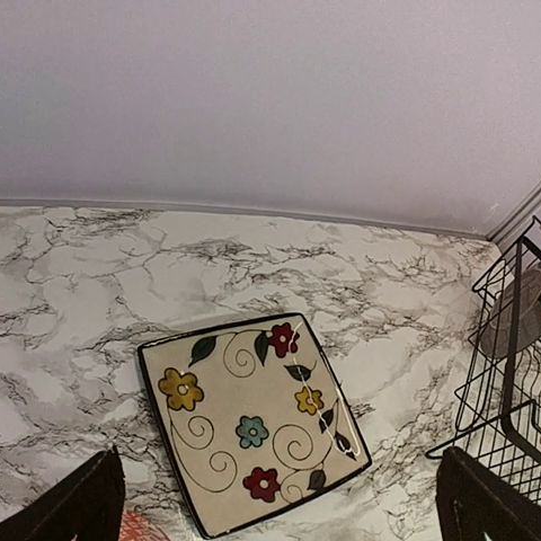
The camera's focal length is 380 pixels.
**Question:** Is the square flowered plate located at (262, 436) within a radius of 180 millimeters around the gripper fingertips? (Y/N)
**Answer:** N

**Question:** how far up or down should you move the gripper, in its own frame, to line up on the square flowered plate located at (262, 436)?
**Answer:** down 223 millimeters

